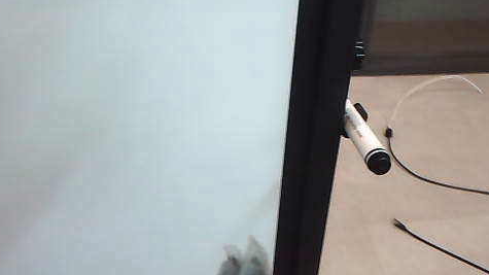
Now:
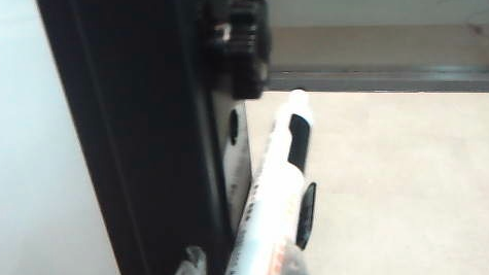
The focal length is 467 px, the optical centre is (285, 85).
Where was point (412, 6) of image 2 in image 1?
hidden
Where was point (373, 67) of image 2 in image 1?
hidden
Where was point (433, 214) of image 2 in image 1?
hidden
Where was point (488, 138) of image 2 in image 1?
hidden
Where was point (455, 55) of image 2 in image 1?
hidden
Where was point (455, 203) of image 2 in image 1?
hidden
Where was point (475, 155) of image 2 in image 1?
hidden
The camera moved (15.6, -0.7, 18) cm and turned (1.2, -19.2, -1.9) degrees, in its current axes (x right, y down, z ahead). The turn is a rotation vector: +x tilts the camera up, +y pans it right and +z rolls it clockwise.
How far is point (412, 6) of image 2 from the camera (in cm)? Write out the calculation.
Match in image 1: hidden, so can't triangulate
Estimated depth: about 165.3 cm
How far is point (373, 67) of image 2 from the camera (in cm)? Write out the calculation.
Match in image 1: hidden, so can't triangulate
Estimated depth: about 178.4 cm
